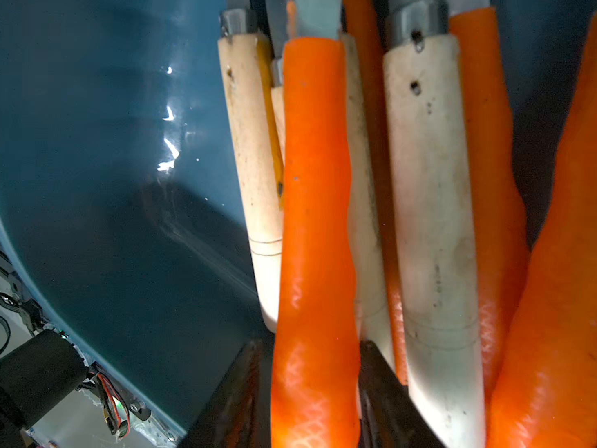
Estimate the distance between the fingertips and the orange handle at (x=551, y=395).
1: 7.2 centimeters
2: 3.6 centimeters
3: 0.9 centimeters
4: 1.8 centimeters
1: 7.2 centimeters
